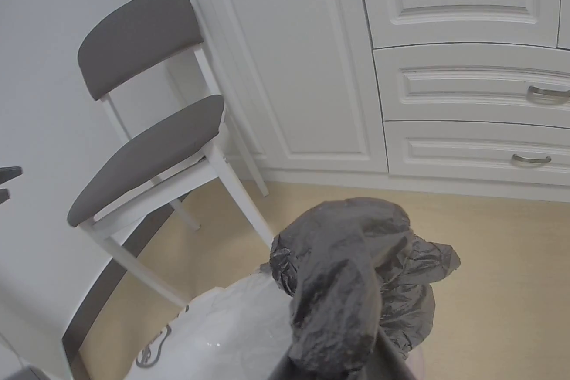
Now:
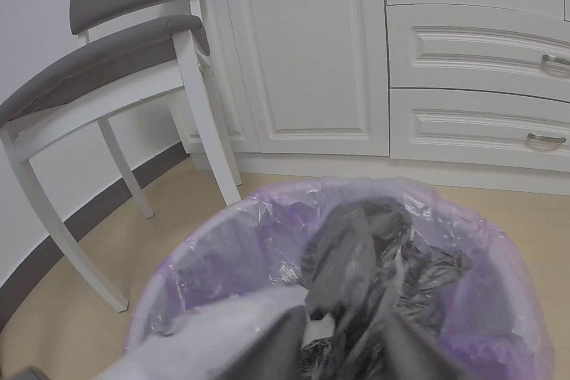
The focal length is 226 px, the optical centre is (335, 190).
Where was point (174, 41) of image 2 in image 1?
[203, 150]
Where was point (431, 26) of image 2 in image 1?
[417, 66]
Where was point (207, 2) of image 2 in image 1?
[210, 47]
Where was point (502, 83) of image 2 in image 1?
[487, 114]
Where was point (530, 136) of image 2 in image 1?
[515, 157]
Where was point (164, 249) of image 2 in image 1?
[216, 259]
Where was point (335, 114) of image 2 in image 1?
[339, 141]
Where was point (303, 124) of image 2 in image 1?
[313, 148]
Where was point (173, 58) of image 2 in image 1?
[205, 158]
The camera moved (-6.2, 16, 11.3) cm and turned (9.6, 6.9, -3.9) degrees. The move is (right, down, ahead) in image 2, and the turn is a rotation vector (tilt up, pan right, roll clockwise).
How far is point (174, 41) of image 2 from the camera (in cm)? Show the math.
Match in image 1: (203, 150)
Lens distortion: too large to triangulate
Estimated depth ≈ 21.6 cm
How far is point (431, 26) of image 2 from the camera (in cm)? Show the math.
Match in image 1: (417, 66)
Lens distortion: too large to triangulate
Estimated depth ≈ 38.6 cm
